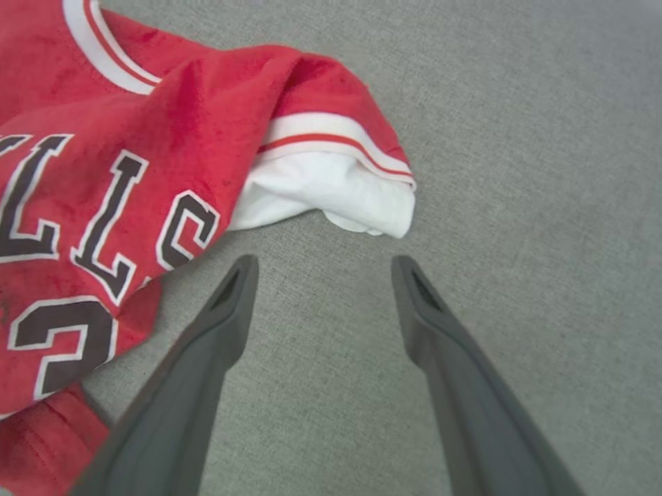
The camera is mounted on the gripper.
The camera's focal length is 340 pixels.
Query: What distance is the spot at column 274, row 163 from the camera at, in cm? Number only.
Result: 15.7
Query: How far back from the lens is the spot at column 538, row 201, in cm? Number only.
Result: 20.2
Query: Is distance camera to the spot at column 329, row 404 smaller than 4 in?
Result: No
